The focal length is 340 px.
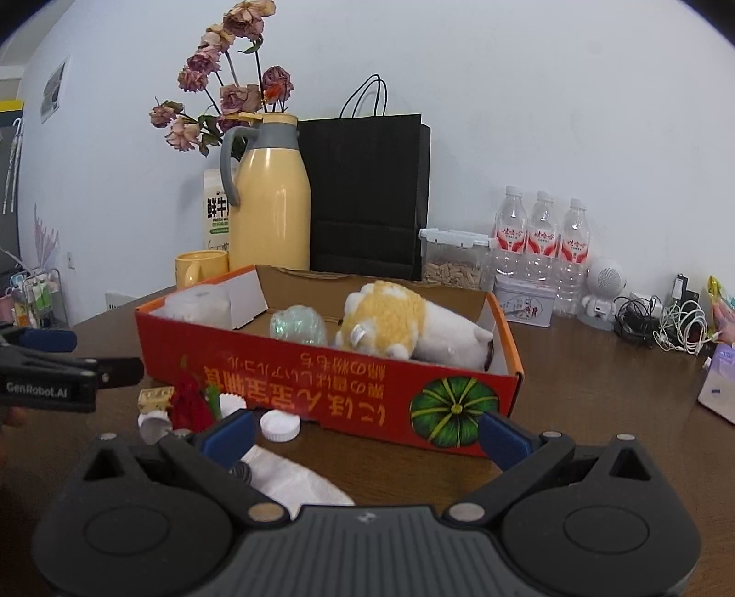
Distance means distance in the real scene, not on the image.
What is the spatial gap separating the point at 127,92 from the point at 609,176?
146.9cm

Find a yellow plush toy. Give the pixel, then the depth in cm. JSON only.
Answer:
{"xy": [381, 322], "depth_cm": 22.7}

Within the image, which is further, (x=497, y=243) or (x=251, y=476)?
(x=497, y=243)

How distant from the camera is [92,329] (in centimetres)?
39.5

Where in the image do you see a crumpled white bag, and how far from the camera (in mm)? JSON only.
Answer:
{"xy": [294, 480], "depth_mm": 163}

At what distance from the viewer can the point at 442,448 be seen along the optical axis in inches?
9.14

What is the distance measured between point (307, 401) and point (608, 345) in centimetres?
49.0

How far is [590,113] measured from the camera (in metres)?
0.46

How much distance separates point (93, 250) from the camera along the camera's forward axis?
1.05 metres

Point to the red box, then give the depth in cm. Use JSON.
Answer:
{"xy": [349, 391], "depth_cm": 23.2}

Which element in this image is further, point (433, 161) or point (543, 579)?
point (433, 161)

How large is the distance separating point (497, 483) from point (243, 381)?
0.744 feet

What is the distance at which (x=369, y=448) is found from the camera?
237mm

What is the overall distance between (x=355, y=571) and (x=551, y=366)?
1.340 feet

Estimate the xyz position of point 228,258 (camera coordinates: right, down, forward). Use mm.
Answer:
(-236, -123, 534)

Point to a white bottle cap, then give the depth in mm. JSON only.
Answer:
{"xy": [280, 425], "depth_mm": 242}

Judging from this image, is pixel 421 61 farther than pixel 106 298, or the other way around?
pixel 106 298

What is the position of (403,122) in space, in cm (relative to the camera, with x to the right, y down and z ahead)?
(5.8, -34.8, 49.3)

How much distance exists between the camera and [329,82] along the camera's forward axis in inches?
23.60

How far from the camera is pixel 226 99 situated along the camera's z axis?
465 millimetres

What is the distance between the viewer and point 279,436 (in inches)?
9.22
